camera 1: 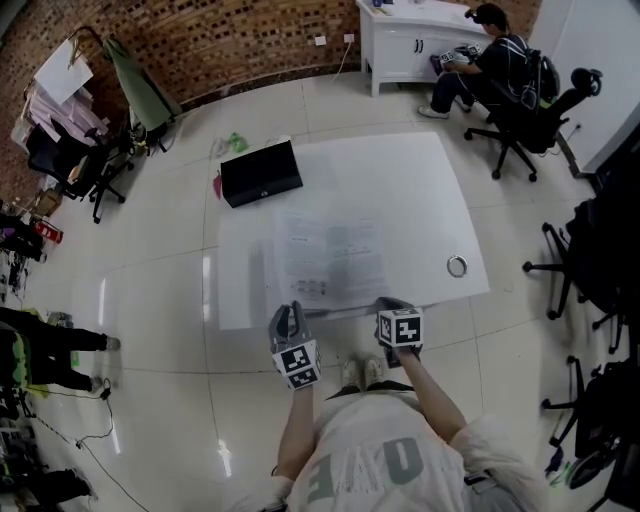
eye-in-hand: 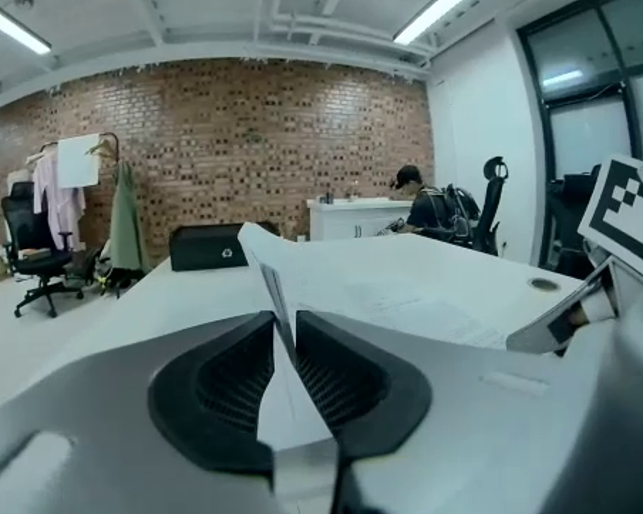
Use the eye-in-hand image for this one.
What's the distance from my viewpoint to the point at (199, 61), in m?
1.41 meters
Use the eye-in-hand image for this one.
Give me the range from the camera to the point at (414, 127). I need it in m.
2.44 meters
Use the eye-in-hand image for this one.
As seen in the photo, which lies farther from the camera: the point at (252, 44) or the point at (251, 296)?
The point at (252, 44)
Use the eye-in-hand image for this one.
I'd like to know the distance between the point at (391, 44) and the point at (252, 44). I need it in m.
1.58 meters
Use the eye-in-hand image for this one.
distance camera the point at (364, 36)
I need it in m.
1.55 meters
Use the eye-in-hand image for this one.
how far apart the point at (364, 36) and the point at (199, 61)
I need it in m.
1.83 meters
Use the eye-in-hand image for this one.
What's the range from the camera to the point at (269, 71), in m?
1.70 meters
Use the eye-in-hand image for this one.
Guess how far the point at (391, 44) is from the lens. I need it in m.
1.67 meters
